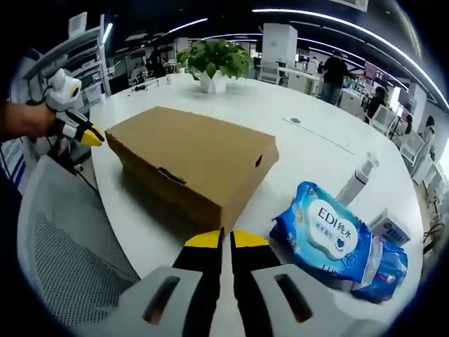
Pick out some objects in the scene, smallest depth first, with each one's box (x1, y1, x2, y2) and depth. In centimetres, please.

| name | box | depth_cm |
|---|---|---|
| blue wet wipes pack | [270, 182, 372, 282] | 15.5 |
| brown cardboard box | [106, 107, 279, 232] | 15.5 |
| green potted plant | [177, 39, 250, 93] | 55.3 |
| white office chair | [258, 60, 281, 85] | 272.3 |
| white office chair | [128, 68, 140, 83] | 409.8 |

